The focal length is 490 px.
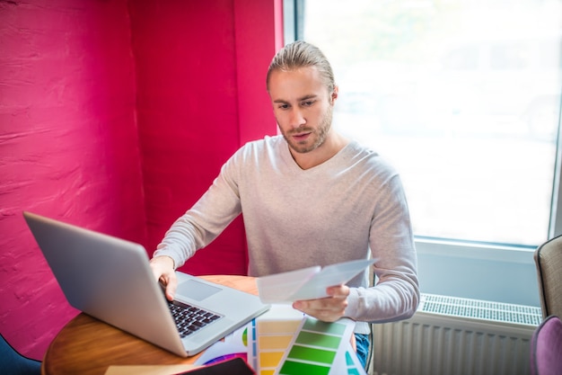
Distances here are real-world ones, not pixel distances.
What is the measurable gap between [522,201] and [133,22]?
5.92ft

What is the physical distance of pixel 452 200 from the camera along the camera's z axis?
202 cm

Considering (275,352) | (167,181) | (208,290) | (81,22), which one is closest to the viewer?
(275,352)

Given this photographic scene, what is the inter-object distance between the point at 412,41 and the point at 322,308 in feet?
4.06

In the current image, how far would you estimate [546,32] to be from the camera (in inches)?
69.2

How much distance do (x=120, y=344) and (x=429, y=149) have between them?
1410mm

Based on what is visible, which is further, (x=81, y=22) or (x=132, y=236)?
(x=132, y=236)

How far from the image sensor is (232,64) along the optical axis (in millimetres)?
2031

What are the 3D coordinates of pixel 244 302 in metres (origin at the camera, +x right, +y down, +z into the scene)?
(-0.10, 0.31, 1.32)

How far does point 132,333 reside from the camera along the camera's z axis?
118 cm

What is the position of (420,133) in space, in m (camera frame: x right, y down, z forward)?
(0.58, -0.22, 2.01)

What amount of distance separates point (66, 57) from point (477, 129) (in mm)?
1600

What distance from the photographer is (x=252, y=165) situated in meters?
1.73

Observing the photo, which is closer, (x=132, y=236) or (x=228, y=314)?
(x=228, y=314)

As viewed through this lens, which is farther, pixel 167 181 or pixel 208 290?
pixel 167 181

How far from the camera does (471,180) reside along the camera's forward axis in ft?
6.49

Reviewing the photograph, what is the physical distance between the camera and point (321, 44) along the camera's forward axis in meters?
2.09

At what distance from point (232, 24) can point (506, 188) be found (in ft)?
4.22

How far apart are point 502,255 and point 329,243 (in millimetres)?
796

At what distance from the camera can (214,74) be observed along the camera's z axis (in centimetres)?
207

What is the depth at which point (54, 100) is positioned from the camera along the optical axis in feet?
5.81

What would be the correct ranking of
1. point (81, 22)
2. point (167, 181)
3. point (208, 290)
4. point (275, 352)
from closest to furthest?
1. point (275, 352)
2. point (208, 290)
3. point (81, 22)
4. point (167, 181)

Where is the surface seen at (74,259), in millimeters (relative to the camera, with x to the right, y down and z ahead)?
(-449, 157, 1060)
